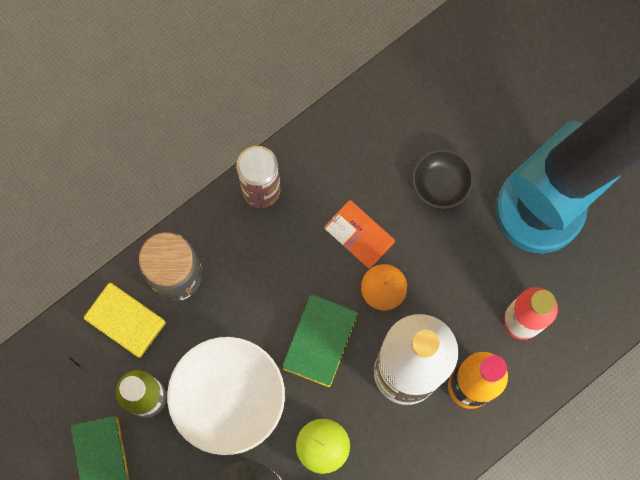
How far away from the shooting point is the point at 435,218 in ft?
5.716

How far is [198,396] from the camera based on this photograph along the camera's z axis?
5.531 feet

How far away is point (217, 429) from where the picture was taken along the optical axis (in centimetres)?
167.5

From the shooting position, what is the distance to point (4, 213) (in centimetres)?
250.3

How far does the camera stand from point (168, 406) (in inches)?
64.60

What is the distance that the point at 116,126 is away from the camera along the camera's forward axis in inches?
100.02

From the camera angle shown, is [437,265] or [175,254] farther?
[437,265]

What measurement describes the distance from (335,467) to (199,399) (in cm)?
20.7

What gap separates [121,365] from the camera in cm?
169.9

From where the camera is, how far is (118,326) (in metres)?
1.684

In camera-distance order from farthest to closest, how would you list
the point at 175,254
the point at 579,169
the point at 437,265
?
the point at 437,265 → the point at 175,254 → the point at 579,169

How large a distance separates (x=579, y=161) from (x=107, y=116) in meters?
1.374

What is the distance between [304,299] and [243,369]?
0.126 metres

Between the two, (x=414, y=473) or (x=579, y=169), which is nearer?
(x=579, y=169)

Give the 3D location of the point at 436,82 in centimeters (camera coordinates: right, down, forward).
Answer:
(16.5, -22.3, 178.3)

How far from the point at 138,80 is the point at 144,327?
0.991 meters

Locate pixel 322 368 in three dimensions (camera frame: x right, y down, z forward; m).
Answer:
(0.003, 0.171, 1.672)
